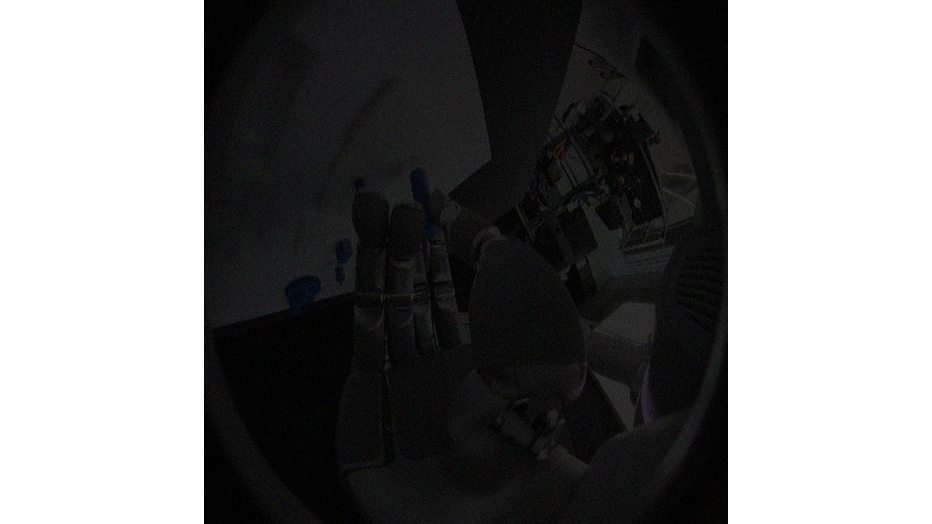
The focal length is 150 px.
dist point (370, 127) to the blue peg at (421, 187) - 5.8 cm
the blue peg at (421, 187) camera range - 12.0 cm
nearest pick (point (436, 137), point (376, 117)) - Point (376, 117)
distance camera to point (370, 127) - 7.3 cm
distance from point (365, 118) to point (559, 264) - 121.8 cm
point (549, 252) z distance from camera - 102.0 cm
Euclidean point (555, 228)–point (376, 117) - 118.7 cm
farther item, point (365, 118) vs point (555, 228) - Point (555, 228)
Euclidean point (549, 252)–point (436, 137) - 115.2 cm
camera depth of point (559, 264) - 97.0 cm
